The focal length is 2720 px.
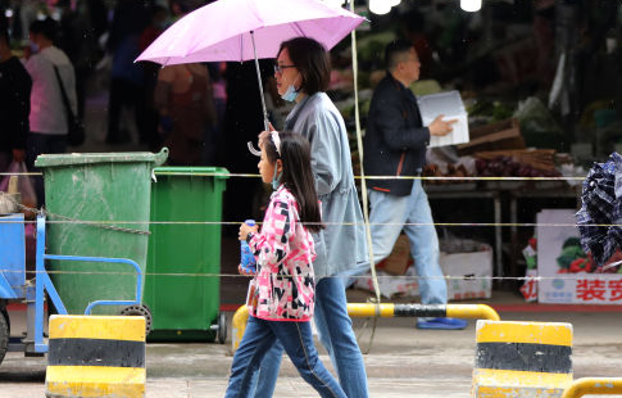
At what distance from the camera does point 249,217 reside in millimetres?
26343

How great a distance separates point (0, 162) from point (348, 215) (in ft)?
38.1

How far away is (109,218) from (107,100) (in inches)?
293

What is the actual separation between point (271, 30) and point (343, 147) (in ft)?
8.07

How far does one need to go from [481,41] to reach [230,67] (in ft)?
7.69

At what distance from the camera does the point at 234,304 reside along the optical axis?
23.8 m

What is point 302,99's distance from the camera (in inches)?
512

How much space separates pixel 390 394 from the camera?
1647 cm

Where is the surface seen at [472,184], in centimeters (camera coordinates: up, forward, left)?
(13, 2447, -145)

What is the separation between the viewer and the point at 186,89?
25.2m

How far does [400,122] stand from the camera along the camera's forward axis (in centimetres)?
2131

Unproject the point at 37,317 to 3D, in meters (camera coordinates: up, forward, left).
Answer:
(-0.75, 17.24, 1.73)

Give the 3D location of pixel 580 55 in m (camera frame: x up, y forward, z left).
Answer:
(1.33, 25.26, -2.50)

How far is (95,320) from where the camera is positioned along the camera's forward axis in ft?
51.3

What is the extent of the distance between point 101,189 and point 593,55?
328 inches

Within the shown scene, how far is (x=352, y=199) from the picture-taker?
13.0 meters

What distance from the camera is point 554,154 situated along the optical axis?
24245mm

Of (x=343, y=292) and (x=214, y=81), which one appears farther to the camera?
(x=214, y=81)

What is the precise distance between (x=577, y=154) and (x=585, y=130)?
390 mm

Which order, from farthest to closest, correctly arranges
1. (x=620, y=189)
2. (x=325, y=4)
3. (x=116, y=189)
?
(x=116, y=189)
(x=325, y=4)
(x=620, y=189)

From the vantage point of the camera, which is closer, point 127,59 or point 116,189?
point 116,189

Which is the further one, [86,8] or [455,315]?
[86,8]

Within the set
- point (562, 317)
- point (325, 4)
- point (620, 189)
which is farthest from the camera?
point (562, 317)
